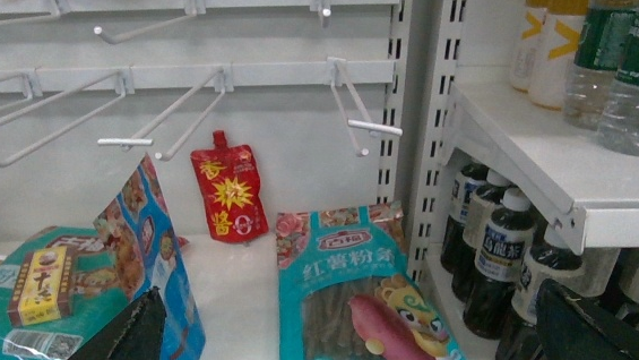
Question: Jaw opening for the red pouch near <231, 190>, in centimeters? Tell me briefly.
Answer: The red pouch near <231, 190> is roughly 9.2 centimeters across.

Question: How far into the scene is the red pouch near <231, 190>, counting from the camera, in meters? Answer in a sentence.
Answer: The camera sees the red pouch near <231, 190> at a depth of 0.690 meters.

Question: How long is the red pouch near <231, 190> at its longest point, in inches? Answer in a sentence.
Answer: In the real world, the longest dimension of the red pouch near <231, 190> is about 7.0 inches.

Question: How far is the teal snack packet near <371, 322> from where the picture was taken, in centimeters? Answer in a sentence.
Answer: The teal snack packet near <371, 322> appears at a camera distance of 49.6 centimeters.

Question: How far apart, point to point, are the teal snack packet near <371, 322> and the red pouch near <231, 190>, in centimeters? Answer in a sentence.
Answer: The distance of the teal snack packet near <371, 322> from the red pouch near <231, 190> is about 30.7 centimeters.

